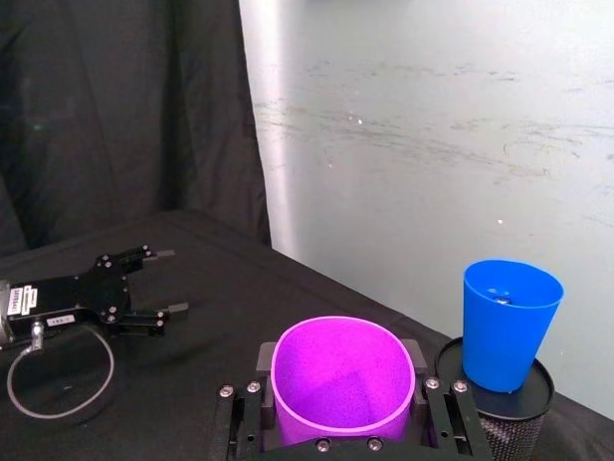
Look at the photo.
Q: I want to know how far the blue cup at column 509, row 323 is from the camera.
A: Approximately 0.250 metres.
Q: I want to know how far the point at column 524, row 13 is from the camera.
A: Approximately 0.563 metres.
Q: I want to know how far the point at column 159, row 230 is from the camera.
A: Approximately 0.798 metres.
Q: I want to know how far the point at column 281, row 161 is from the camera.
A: Approximately 1.073 metres.
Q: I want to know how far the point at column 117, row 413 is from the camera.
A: Approximately 0.389 metres.
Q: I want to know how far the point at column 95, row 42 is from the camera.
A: Approximately 0.729 metres.
